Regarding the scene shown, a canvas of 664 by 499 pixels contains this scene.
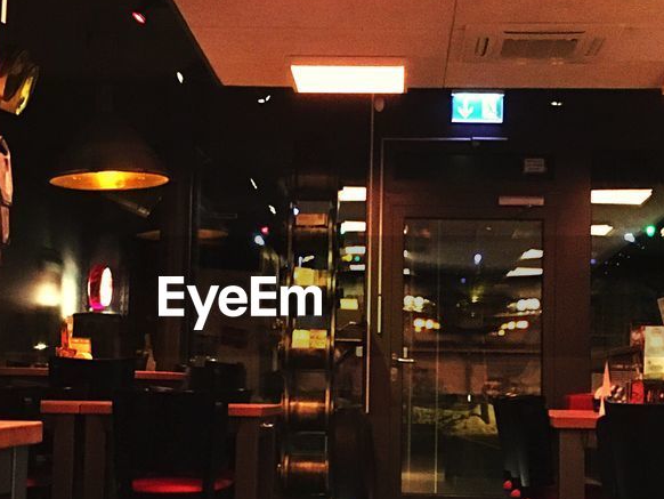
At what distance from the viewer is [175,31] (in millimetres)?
8054

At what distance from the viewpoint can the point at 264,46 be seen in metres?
6.22

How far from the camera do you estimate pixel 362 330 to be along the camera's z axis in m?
8.57

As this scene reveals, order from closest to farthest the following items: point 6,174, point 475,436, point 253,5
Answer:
point 6,174 < point 253,5 < point 475,436

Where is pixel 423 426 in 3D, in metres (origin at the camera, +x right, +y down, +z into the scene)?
(0.68, 1.32, 8.49)

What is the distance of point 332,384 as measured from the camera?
8.58 m

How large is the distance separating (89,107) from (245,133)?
1217 millimetres

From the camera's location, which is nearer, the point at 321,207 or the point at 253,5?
the point at 253,5

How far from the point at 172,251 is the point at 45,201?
105 centimetres

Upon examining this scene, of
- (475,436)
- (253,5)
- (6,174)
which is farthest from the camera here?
(475,436)

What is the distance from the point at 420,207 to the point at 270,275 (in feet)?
4.19

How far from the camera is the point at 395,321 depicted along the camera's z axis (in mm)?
8530

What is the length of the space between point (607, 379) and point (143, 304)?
16.8 ft

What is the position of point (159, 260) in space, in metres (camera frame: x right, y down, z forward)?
(-1.32, 0.09, 8.77)

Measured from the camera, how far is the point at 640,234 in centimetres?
860

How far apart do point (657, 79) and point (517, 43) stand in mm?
1159

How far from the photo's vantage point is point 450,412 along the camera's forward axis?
8.49 meters

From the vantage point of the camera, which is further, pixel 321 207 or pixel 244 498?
pixel 321 207

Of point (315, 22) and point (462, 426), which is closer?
point (315, 22)

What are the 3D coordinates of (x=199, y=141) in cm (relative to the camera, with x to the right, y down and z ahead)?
(-102, -83, 884)

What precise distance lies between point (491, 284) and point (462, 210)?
1.95 ft

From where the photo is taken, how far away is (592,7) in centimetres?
543

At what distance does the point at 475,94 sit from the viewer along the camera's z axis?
28.1 ft
